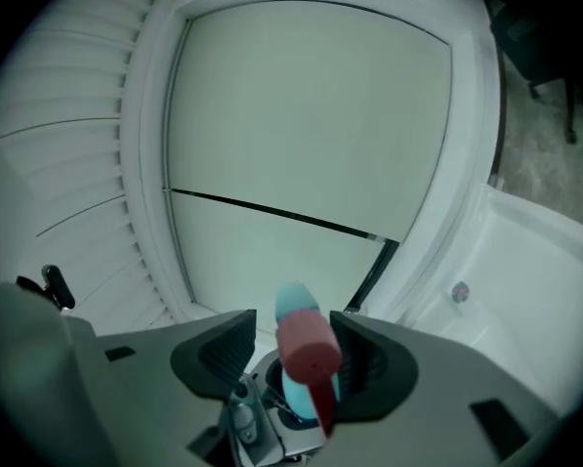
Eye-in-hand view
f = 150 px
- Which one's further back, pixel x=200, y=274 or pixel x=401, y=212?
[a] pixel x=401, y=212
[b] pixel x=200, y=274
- [b]
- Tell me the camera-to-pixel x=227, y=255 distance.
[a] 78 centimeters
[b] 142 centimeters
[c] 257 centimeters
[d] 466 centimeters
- [b]
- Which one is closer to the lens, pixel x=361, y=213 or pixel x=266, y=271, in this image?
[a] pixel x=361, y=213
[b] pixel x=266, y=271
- [a]
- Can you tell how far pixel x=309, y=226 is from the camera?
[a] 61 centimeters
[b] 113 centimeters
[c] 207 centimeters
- [b]
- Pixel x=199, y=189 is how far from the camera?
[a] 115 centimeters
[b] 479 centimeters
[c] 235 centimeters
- [a]
